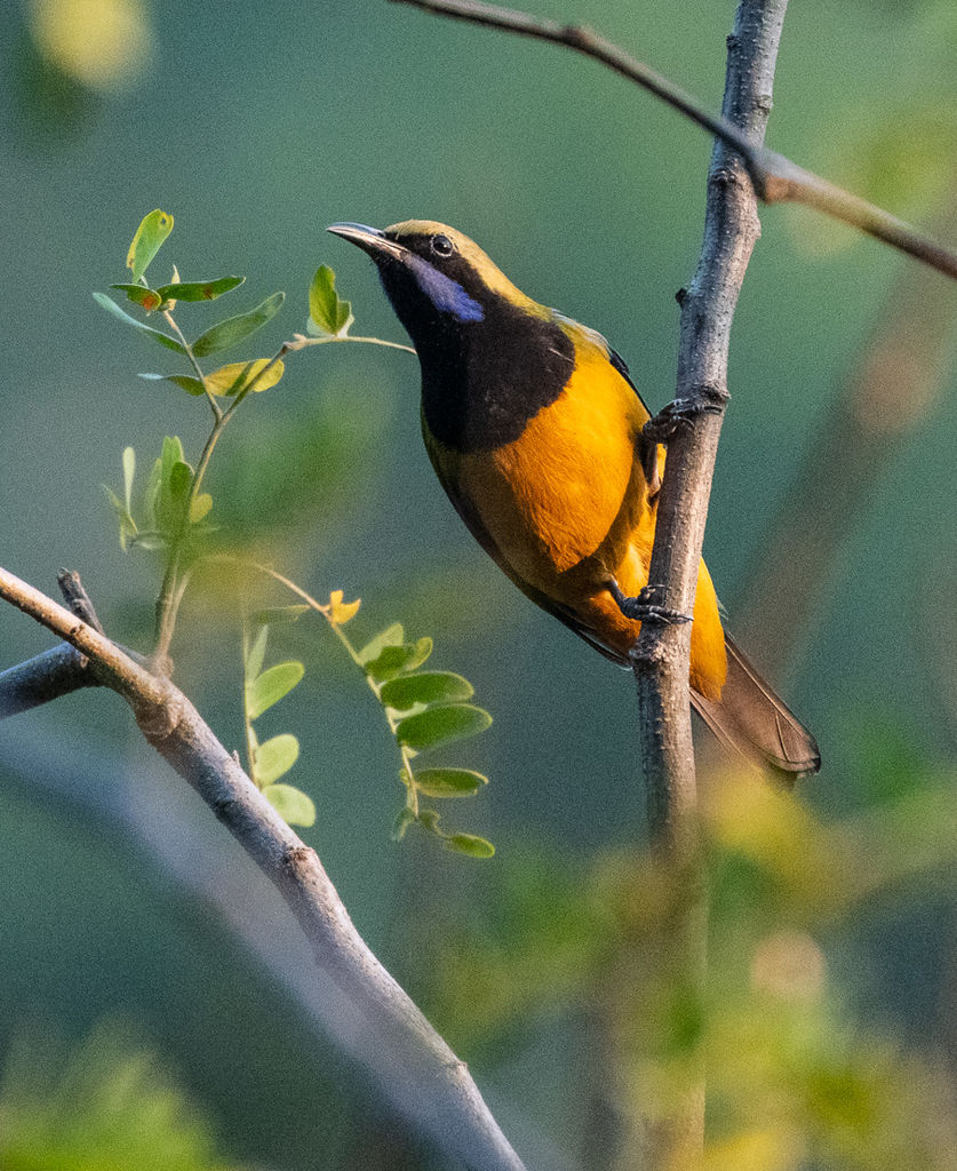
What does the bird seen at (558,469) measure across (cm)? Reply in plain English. My estimate is 5.2 cm.
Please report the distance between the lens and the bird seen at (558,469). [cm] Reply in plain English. The depth is 45.9 cm.
